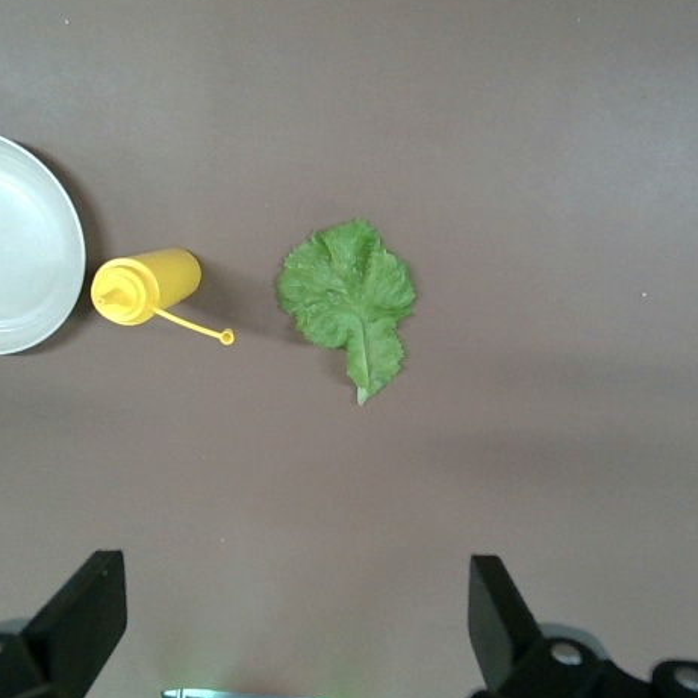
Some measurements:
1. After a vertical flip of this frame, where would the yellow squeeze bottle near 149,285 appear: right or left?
left
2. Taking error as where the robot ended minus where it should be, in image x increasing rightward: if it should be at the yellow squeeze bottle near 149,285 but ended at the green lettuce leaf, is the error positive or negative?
positive
